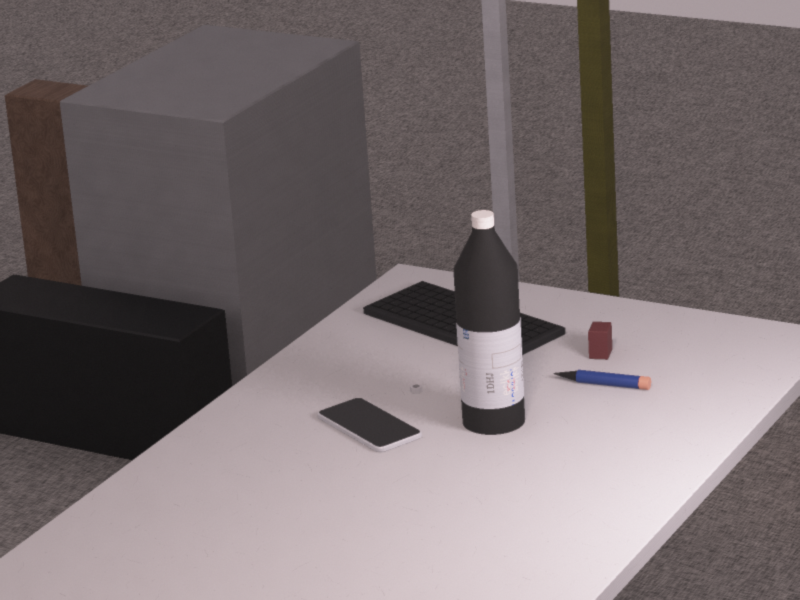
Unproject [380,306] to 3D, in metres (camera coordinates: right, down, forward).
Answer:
(-0.030, 0.010, 4.060)

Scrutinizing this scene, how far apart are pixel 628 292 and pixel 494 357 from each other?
114.33 inches

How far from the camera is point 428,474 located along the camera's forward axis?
356.0 centimetres

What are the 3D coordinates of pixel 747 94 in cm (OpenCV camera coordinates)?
(102.4, -60.6, 778.9)

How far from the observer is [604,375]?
3774 millimetres

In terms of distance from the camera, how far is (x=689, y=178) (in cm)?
717.9

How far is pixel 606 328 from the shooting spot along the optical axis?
385.7cm

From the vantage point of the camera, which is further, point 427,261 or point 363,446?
point 427,261

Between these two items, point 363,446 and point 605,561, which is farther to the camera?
point 363,446

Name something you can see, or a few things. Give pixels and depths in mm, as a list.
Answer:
- block (600, 340): 3853 mm
- bottle (489, 332): 3598 mm

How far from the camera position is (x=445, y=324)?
3.98 metres

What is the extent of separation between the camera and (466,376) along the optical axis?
11.950 feet

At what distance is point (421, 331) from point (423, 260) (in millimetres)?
2775

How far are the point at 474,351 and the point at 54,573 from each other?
2.155 ft

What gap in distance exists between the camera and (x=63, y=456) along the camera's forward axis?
5.84 m

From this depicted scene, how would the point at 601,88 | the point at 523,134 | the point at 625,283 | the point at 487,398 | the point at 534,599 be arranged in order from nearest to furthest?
the point at 534,599
the point at 487,398
the point at 601,88
the point at 625,283
the point at 523,134

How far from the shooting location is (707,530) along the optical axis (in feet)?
17.50

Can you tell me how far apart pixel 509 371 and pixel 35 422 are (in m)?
2.47
